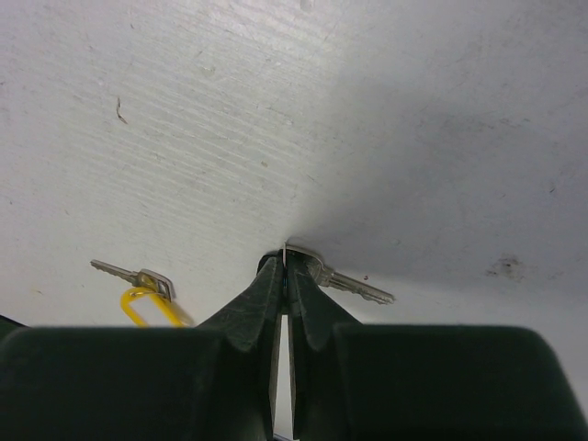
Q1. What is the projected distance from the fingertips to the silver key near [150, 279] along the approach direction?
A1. ~2.4cm.

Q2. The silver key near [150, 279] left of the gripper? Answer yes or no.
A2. Yes.

